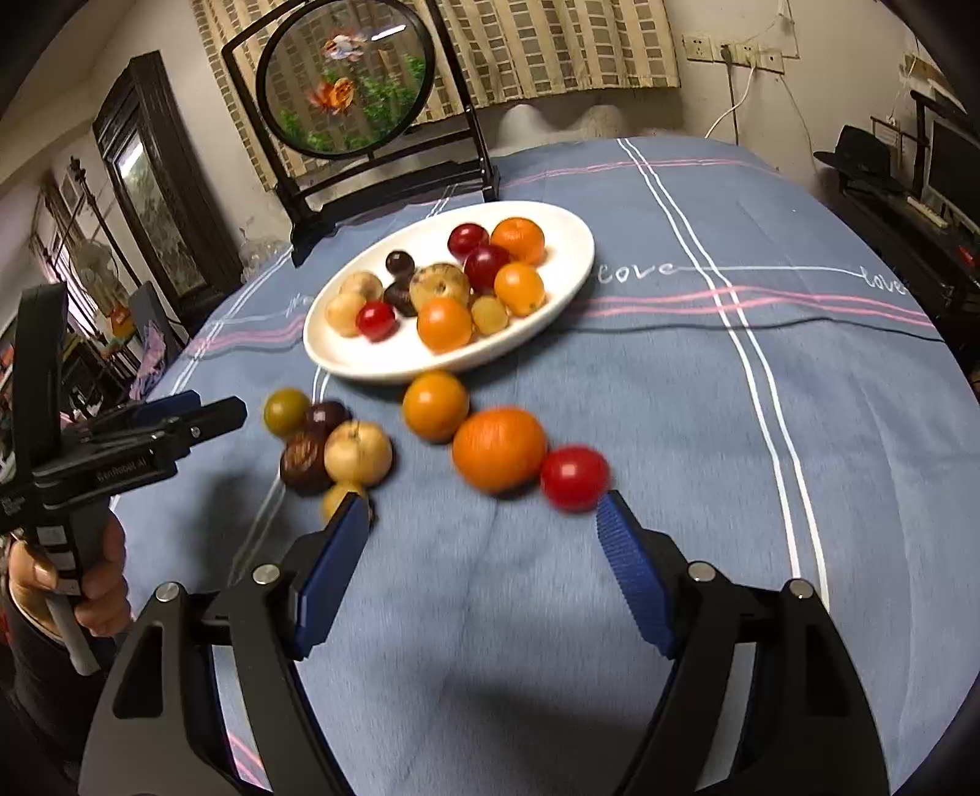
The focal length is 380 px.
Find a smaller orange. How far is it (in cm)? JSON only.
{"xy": [444, 327], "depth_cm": 23.9}
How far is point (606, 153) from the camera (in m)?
0.475
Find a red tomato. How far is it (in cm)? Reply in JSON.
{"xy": [576, 471], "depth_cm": 15.4}
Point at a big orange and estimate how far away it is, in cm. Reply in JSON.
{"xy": [501, 446], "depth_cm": 16.1}
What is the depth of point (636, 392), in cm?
19.8
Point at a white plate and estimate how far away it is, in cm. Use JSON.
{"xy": [399, 352], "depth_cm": 27.9}
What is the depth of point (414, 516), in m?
0.188
